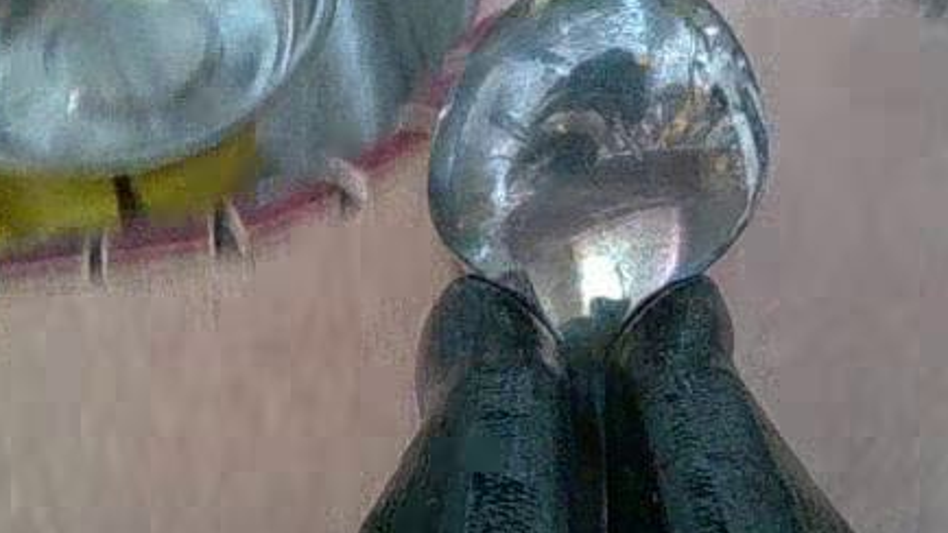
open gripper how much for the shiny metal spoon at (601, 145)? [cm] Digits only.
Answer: 3.9
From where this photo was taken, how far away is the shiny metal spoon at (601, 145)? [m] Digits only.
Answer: 0.100
